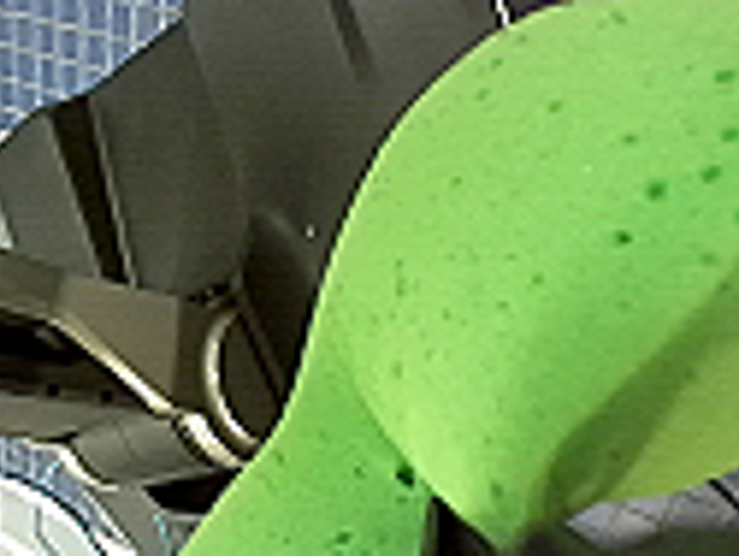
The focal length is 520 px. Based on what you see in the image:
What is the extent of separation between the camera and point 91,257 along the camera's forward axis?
19.44 inches

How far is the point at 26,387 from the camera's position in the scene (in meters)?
0.281

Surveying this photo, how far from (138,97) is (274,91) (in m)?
0.189

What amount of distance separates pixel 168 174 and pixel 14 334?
0.238 m

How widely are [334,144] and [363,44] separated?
70mm

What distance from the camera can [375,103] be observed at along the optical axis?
35.5cm

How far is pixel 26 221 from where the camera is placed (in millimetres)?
531

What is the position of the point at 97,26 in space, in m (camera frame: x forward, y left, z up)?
(0.774, 0.402, 0.373)

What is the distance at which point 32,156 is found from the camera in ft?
1.683

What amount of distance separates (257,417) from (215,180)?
0.709 ft

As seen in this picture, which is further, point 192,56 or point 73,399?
point 192,56

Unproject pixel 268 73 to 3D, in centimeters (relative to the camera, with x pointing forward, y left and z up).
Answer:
(38.4, 7.4, 15.1)

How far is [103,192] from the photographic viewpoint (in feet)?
1.672

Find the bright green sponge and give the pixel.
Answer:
[594, 269]

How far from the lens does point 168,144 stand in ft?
1.573

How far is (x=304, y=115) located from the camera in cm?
37.8

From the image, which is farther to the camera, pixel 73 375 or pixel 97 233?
pixel 97 233
